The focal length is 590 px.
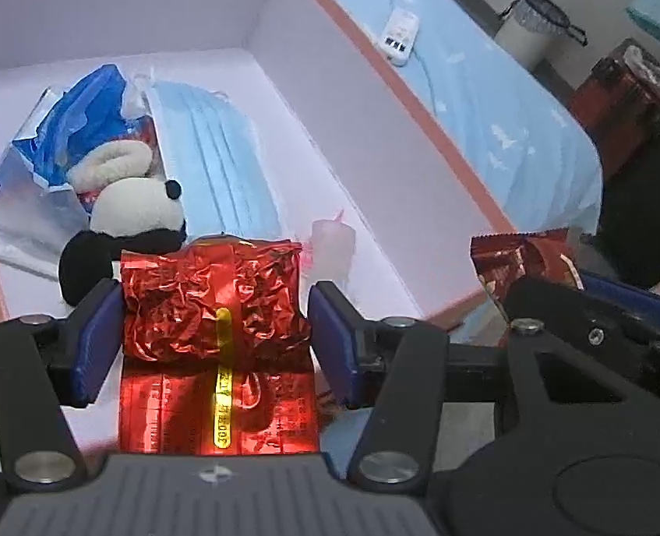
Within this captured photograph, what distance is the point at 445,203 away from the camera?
41.2 centimetres

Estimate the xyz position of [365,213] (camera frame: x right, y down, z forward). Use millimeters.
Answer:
(30, -44, 482)

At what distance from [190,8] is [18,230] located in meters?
0.26

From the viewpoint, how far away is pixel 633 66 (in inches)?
59.71

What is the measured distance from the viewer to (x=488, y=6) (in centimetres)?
225.0

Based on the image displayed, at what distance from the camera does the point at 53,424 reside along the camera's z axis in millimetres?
67

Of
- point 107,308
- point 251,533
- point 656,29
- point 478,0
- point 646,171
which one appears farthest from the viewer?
point 478,0

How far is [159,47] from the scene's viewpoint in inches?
18.96

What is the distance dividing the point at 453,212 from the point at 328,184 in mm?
126

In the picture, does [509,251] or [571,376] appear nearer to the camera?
[571,376]

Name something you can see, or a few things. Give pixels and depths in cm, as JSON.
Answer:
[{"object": "crinkled red foil packet", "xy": [211, 301], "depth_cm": 14.1}, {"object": "blue plastic bag", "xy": [72, 129], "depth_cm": 34.7}, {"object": "dark red snack packet", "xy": [519, 260], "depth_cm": 20.4}, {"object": "blue face mask", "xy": [220, 153], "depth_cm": 42.1}, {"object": "small panda plush", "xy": [135, 214], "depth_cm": 32.2}, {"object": "pink-rimmed white box", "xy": [384, 75], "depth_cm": 42.3}]

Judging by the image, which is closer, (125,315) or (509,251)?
(125,315)

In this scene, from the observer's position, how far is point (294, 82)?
1.660ft

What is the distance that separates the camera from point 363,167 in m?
0.47

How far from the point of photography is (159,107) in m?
0.42

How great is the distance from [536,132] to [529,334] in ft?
2.25

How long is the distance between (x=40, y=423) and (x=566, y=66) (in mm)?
2438

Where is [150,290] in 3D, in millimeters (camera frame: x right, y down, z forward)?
(-44, 6, 140)
